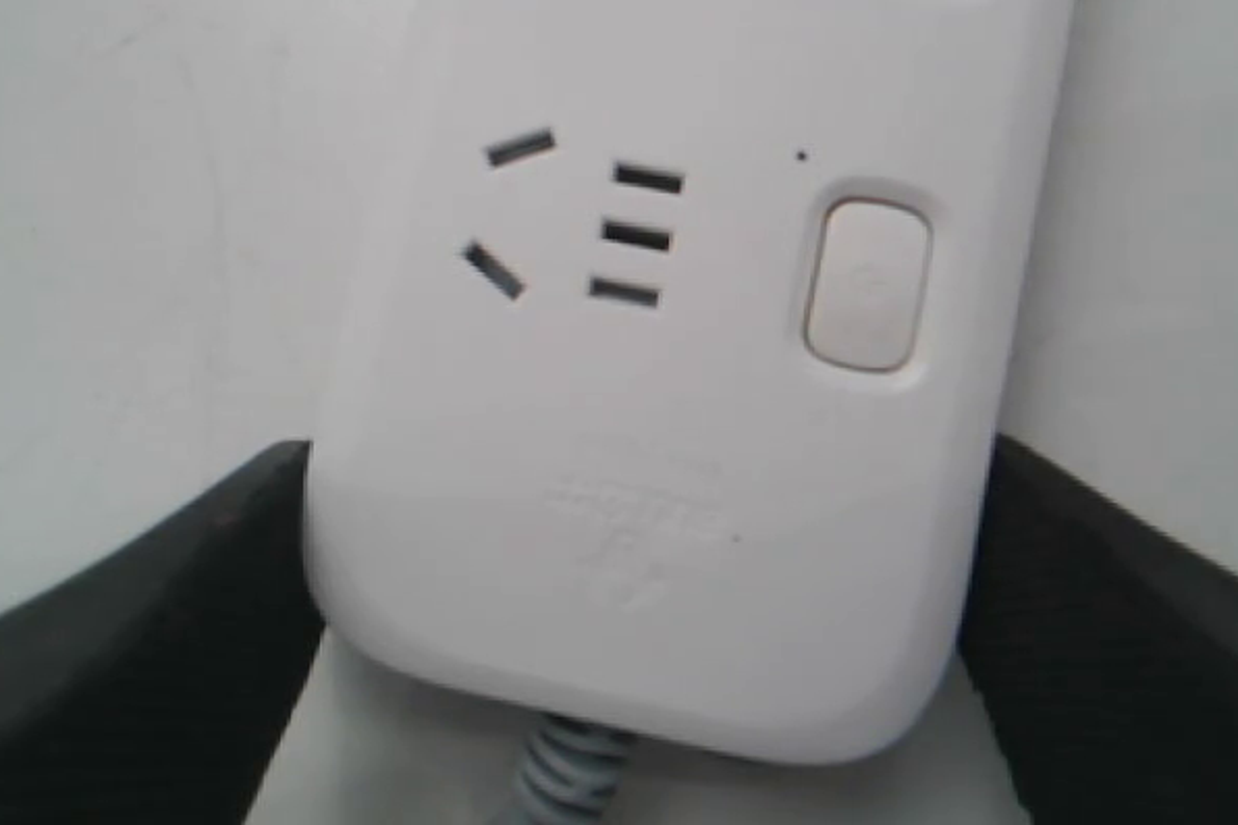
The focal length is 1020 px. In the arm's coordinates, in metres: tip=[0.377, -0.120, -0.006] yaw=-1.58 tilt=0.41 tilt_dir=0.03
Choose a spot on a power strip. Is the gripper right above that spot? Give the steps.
Power strip: at (657, 451)
Going straight down, the gripper lands at: (646, 552)
Offset right in the image ≈ 0.001 m
Offset up in the image ≈ 0.013 m
Image right, in the arm's axes = (cos(yaw), sin(yaw)) = (cos(-1.58), sin(-1.58)) = (-0.009, -1.000)
Image up, in the arm's axes = (-sin(yaw), cos(yaw)) = (1.000, -0.009)
Move = offset right * image right + offset up * image up = 0.001 * (-0.009, -1.000) + 0.013 * (1.000, -0.009) = (0.013, -0.001) m
Target = tip + move = (0.377, -0.120) + (0.013, -0.001) = (0.390, -0.121) m
Distance to move = sqrt(0.013^2 + (-0.001)^2) = 0.013 m
Lined up (within 0.02 m)? 0.013 < 0.02, so yes
